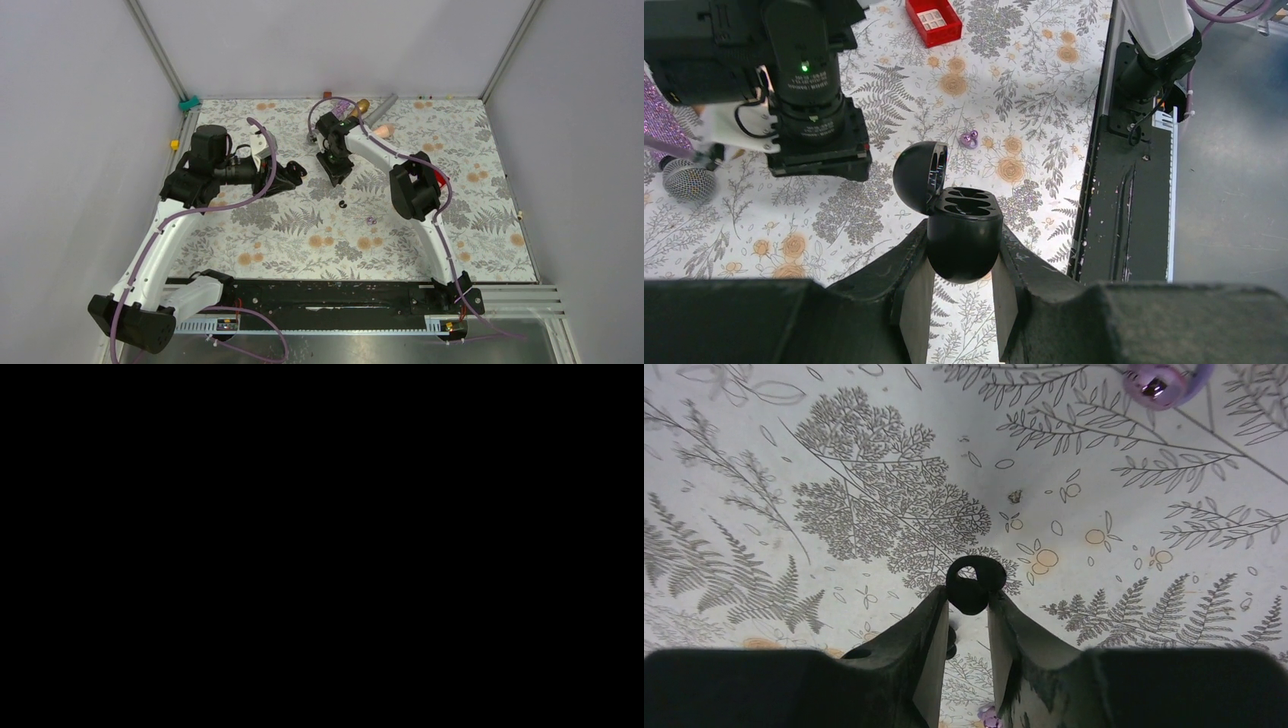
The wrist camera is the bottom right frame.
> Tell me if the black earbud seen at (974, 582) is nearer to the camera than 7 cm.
no
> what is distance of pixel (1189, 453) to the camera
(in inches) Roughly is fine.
Roughly 5 in from the viewpoint.
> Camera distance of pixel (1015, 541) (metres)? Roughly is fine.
Close to 0.16 m.
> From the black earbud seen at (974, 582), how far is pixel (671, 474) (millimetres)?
154 mm
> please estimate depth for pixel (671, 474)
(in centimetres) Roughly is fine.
Roughly 16 cm.
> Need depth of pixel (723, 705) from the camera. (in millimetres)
Close to 30 mm.
